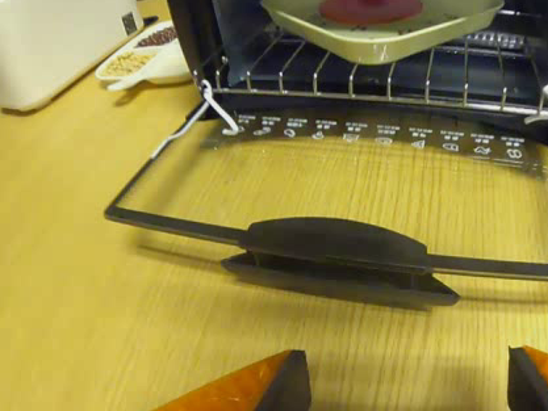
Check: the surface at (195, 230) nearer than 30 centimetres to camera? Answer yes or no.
Yes
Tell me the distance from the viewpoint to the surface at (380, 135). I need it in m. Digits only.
0.283
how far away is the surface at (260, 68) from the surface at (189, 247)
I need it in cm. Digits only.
15.1
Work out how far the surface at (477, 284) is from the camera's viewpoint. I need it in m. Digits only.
0.193
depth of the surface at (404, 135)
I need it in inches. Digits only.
11.0
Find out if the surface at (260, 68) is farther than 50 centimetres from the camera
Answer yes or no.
No
